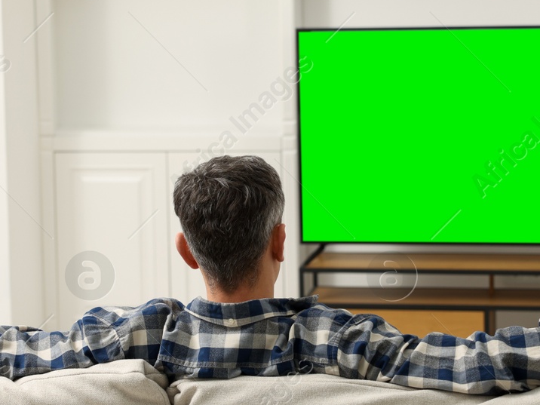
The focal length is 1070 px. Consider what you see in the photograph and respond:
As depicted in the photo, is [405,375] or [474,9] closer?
[405,375]

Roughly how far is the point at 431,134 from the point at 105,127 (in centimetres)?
127

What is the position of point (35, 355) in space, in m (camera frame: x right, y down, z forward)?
(-0.34, 0.22, 1.55)

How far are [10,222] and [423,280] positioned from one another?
1470 millimetres

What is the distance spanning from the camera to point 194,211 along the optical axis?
1.63 meters

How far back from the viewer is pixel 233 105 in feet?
13.2

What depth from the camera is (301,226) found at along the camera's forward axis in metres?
3.73

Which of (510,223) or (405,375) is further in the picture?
(510,223)

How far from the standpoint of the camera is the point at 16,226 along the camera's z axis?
3722 millimetres

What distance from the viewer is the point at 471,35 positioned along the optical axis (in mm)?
3530

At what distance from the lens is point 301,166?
145 inches

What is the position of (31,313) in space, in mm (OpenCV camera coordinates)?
(-865, 400, 3894)

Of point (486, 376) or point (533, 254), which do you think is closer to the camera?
point (486, 376)

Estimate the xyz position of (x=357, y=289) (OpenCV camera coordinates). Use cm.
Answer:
(31, 30, 383)

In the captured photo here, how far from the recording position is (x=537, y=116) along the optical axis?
11.6 ft

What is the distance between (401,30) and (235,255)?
2101mm

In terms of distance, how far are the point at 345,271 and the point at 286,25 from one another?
34.7 inches

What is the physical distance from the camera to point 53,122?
3.95m

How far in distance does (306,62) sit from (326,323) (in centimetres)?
219

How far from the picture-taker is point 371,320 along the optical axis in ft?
5.06

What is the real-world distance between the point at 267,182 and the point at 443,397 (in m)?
0.45
